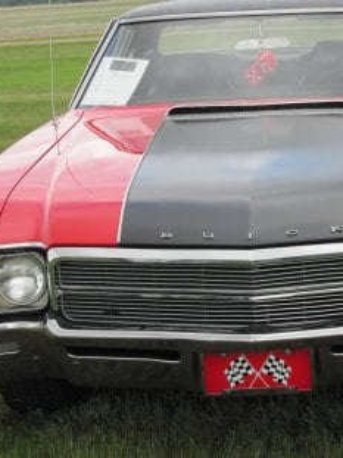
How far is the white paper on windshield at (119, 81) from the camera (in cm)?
364.8
